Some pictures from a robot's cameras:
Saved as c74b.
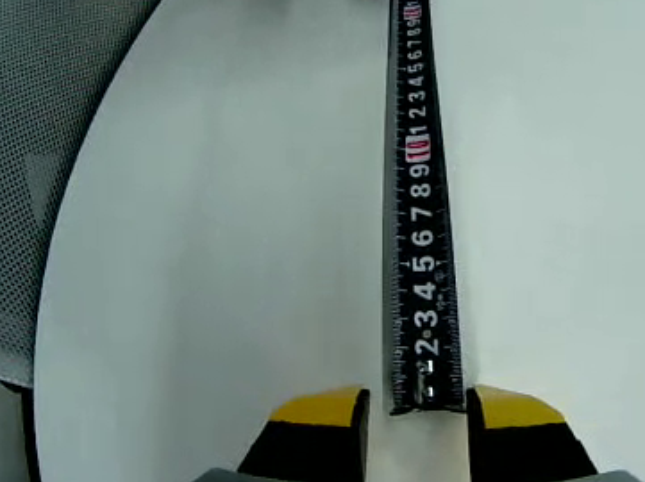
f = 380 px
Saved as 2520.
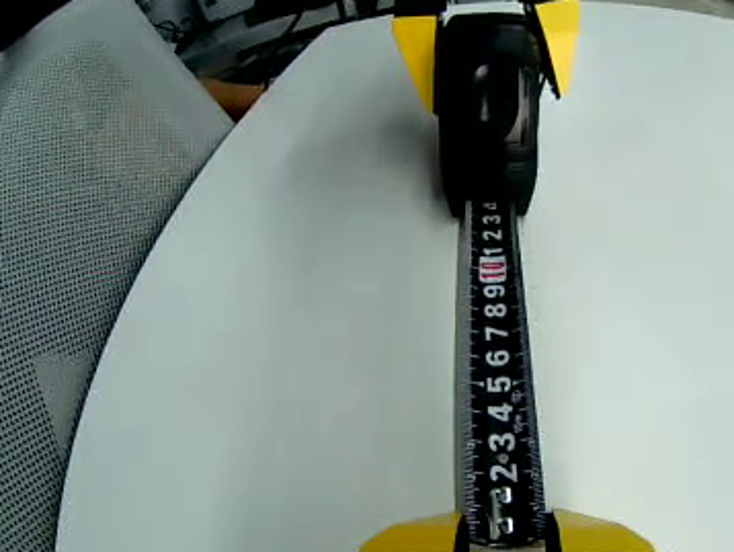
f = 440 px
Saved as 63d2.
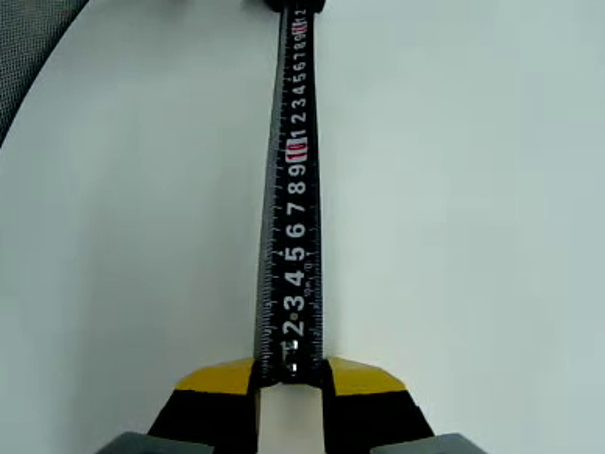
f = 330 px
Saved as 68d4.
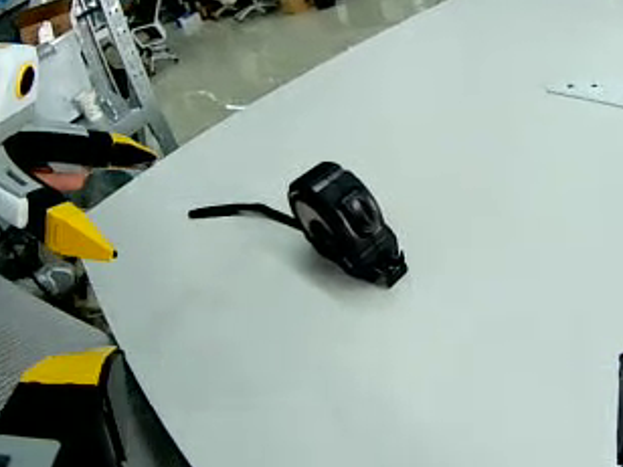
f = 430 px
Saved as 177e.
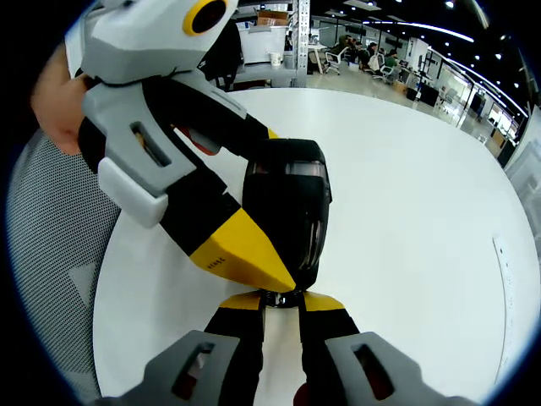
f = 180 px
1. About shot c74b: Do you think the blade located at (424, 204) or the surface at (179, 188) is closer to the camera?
the blade located at (424, 204)
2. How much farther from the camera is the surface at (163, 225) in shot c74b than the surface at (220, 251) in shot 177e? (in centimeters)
12.1 cm
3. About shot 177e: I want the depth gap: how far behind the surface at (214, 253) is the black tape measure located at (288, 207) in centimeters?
2.1 cm
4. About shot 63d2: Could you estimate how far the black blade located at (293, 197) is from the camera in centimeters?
13.6 cm
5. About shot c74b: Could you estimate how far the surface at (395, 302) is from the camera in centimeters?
12.9 cm
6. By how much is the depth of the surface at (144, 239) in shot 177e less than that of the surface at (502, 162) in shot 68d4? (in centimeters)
26.0 cm
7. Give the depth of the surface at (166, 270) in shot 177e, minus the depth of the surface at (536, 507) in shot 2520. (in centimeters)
3.5 cm
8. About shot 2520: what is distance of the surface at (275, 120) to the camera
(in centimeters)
35.0 cm
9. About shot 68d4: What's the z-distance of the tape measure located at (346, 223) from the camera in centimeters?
33.2 cm
